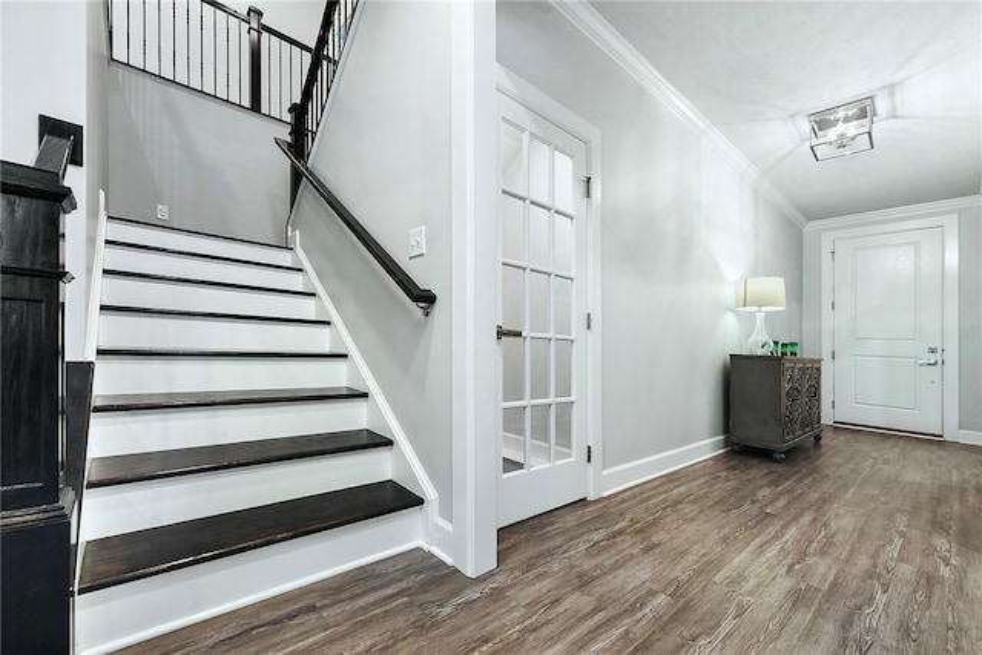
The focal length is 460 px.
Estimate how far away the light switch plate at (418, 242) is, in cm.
191.2
